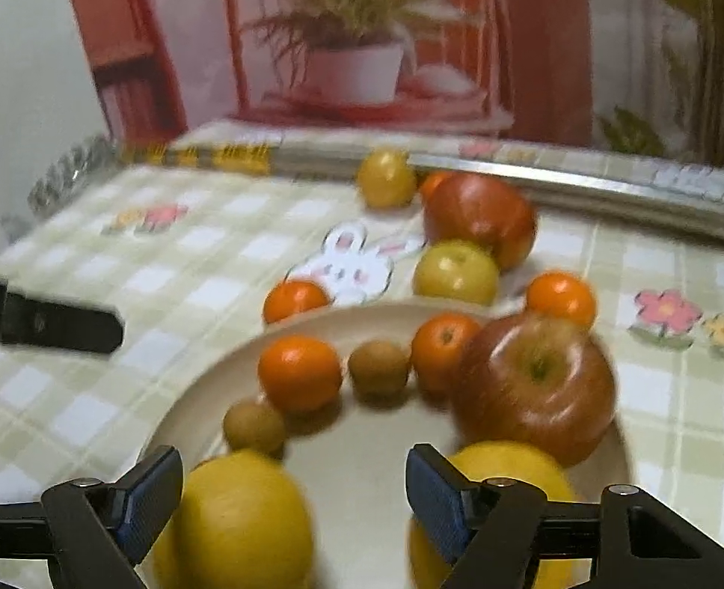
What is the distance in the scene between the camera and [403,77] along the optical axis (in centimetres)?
74.5

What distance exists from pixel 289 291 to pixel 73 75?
1252 millimetres

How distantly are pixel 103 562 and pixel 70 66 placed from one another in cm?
145.1

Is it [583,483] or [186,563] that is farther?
[583,483]

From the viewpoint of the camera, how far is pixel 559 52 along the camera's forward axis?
2.123 ft

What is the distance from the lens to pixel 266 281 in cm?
37.3

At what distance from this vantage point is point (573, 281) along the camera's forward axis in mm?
279

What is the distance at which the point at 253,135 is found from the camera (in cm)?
66.4

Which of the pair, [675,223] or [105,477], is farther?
[675,223]

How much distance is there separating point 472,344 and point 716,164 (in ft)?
2.09

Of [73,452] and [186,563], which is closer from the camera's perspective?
[186,563]

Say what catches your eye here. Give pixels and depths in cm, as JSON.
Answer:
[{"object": "red apple", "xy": [534, 393], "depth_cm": 18.5}, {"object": "plate", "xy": [201, 393], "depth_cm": 25.1}]

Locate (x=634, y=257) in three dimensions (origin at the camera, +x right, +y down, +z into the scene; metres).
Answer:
(0.184, -0.027, 0.345)

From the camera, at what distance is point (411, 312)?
11.12 inches

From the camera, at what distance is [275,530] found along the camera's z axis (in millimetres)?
138

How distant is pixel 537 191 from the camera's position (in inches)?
15.96

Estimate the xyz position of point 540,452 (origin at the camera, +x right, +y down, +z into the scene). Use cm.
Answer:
(6.2, 5.3, 18.0)

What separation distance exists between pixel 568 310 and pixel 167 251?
0.31 meters
